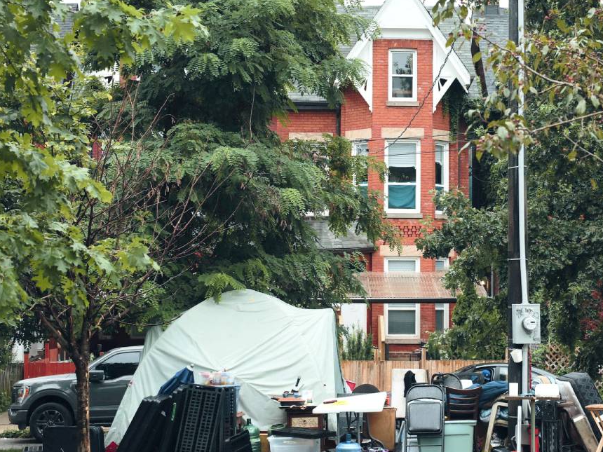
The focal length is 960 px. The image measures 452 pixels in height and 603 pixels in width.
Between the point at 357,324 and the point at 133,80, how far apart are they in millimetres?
11349

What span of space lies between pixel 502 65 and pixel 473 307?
43.4ft

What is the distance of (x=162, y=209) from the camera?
16.1 meters

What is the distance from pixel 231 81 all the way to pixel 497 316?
8.17 meters

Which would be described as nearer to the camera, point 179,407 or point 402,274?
point 179,407

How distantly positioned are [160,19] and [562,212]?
11.2 metres

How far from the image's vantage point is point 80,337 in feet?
39.2

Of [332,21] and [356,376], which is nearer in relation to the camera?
[332,21]

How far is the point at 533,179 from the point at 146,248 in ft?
31.9

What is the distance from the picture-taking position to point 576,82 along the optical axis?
7.37 meters

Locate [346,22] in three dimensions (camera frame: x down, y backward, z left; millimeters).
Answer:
(-3807, -17977, -834)

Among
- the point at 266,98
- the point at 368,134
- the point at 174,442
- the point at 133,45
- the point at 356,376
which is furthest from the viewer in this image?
the point at 368,134

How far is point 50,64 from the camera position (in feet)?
23.5

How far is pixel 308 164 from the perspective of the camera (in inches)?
681

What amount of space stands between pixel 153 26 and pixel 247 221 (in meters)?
9.60

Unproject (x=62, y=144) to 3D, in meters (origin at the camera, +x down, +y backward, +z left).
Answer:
(-0.86, -10.39, 2.50)

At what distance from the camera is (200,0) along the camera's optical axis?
1755cm

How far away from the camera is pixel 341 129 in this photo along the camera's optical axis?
2660 centimetres

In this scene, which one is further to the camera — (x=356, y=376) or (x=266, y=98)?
(x=356, y=376)

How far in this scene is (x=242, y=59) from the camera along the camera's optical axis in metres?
16.5

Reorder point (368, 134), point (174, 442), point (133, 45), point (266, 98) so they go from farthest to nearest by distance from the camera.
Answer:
point (368, 134)
point (266, 98)
point (174, 442)
point (133, 45)

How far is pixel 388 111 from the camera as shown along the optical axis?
2604 cm

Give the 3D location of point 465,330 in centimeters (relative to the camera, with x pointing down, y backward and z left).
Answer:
(221, -2019, -348)
